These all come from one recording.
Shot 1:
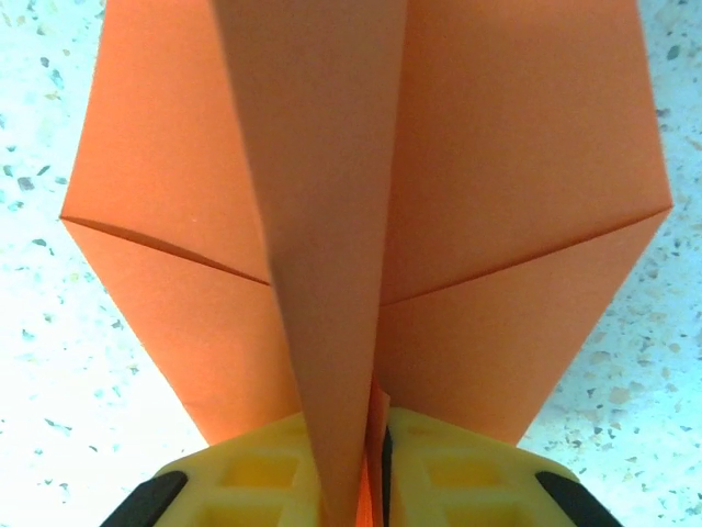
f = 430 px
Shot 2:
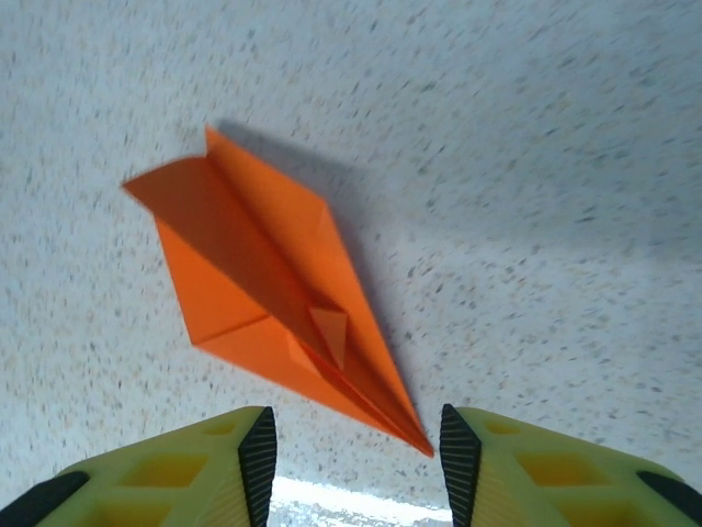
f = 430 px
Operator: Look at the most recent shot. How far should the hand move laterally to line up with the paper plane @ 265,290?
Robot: Maybe 0.043 meters left.
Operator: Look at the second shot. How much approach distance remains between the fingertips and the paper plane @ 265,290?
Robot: Around 0.107 meters to go.
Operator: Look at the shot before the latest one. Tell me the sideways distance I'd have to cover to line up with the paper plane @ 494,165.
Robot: About 0.023 meters right.
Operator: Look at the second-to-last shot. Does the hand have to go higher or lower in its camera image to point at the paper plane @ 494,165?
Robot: Should be up.
